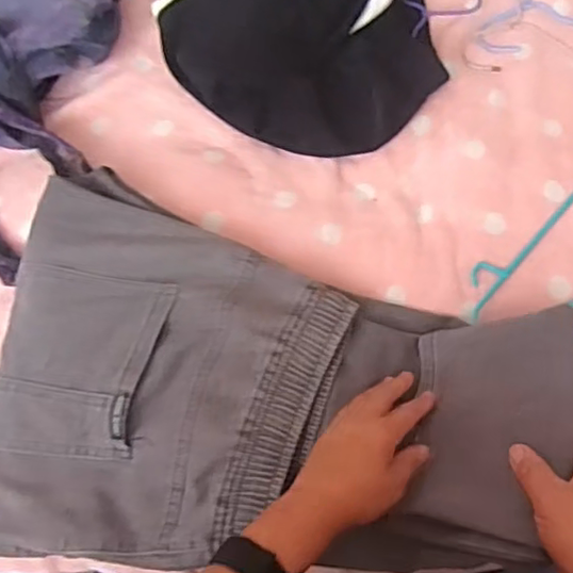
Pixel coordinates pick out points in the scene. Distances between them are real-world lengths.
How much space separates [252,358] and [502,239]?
26.7 centimetres

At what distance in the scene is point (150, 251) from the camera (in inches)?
24.32

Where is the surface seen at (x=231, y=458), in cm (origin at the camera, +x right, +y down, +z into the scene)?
(-4.3, 14.4, 55.2)

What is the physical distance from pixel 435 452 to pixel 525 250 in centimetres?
22.0

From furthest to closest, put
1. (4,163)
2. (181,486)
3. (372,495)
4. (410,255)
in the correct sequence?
1. (4,163)
2. (410,255)
3. (181,486)
4. (372,495)

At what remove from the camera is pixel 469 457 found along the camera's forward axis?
1.653ft

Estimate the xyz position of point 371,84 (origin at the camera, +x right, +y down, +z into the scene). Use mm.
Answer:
(92, -213, 689)

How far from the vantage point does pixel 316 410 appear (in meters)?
0.575

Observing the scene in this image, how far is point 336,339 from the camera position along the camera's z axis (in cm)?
58.1

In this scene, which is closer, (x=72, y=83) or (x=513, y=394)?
(x=513, y=394)

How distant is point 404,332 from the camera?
598 millimetres

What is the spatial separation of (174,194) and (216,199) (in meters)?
0.040

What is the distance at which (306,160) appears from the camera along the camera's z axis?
0.692 m

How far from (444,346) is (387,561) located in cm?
18.7

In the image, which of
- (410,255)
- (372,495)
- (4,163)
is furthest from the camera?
(4,163)

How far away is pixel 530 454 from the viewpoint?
454 mm

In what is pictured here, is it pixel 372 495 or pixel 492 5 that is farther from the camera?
pixel 492 5

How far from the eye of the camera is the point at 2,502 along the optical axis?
56.6cm

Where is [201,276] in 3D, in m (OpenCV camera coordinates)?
(-0.073, -0.008, 0.606)

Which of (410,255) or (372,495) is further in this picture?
(410,255)

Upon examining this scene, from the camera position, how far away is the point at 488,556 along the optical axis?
1.535 ft

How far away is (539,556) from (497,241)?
0.301 metres

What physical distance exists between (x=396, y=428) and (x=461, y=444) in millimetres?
57
